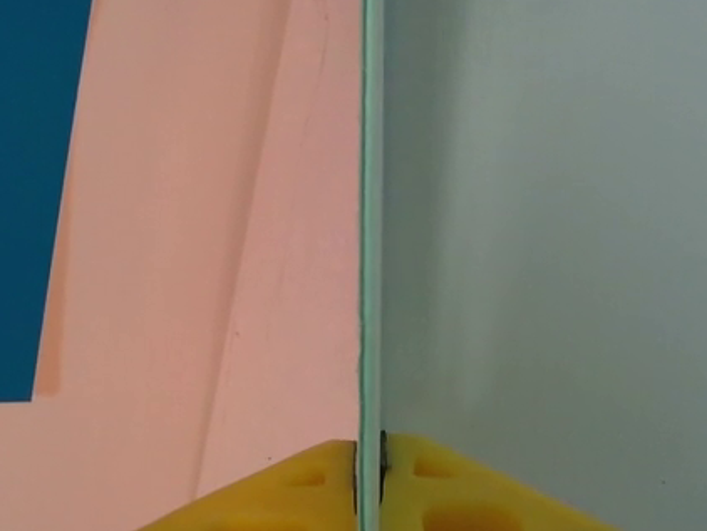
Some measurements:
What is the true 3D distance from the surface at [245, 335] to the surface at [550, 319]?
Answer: Roughly 31 centimeters
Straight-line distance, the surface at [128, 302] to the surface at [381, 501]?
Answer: Roughly 42 centimeters
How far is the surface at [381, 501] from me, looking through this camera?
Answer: Roughly 7 centimeters
